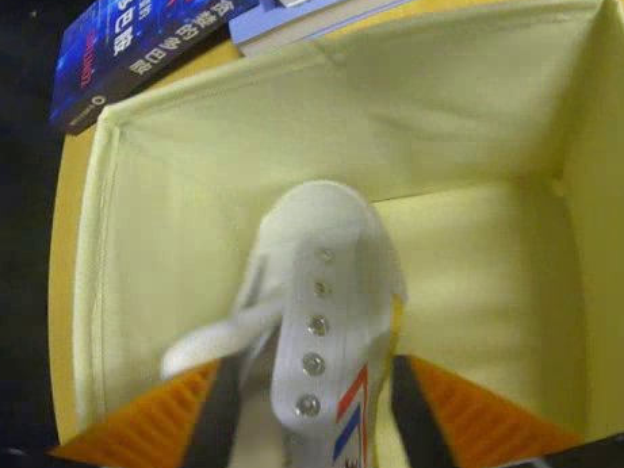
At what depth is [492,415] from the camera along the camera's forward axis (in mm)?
99

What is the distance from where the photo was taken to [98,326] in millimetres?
148

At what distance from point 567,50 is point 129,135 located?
18.0 cm

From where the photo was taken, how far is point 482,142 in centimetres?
20.1

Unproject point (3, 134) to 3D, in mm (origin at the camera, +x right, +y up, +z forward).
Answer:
(-574, 194, 659)

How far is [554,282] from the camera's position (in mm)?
225

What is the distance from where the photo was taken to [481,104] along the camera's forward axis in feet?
0.552

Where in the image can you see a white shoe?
[317, 323]

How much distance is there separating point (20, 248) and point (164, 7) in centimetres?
58.7

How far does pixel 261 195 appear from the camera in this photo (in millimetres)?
245

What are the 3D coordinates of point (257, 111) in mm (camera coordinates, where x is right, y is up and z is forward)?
(-22, 56, 172)

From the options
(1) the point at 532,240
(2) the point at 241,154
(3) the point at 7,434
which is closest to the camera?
(2) the point at 241,154

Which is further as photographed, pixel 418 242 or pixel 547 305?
pixel 418 242

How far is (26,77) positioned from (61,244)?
53.7 cm

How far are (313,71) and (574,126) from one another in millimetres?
129

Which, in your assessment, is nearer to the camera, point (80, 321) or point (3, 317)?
point (80, 321)

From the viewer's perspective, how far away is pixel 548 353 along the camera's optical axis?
0.219 m

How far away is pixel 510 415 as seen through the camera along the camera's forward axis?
9.8cm
